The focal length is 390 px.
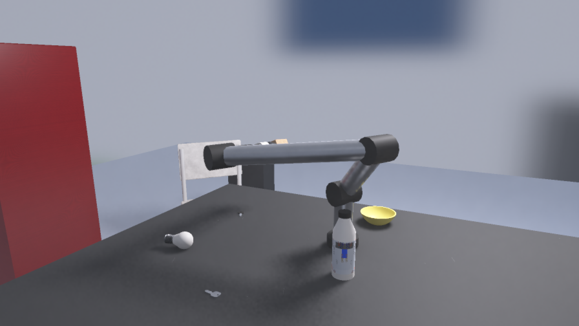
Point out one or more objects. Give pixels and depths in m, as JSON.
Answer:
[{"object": "bowl", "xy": [378, 213], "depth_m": 1.298}, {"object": "bottle", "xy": [344, 247], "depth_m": 0.900}, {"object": "bulb", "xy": [179, 240], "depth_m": 1.062}]

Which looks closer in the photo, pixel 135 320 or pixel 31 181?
pixel 135 320

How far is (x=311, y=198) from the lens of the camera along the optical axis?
1493 mm

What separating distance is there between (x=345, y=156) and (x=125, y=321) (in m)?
0.594

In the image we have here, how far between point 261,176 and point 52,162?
1.419m

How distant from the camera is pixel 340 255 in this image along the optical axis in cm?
90.7

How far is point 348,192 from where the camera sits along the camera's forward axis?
1.022 meters

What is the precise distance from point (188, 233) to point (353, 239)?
0.465 metres

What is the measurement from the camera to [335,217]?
1.068 metres

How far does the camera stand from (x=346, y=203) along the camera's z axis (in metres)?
1.042

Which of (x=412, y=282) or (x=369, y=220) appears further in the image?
(x=369, y=220)

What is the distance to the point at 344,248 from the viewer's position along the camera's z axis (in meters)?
0.901

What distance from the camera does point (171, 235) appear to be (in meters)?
1.087

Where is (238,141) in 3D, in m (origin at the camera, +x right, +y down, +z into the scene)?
(-0.349, -0.145, 2.665)

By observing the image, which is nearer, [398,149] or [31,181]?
[398,149]

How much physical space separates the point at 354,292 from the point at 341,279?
0.181ft

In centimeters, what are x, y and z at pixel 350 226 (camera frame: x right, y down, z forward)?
(14.2, 14.8, 90.1)

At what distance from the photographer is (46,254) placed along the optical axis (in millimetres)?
1938
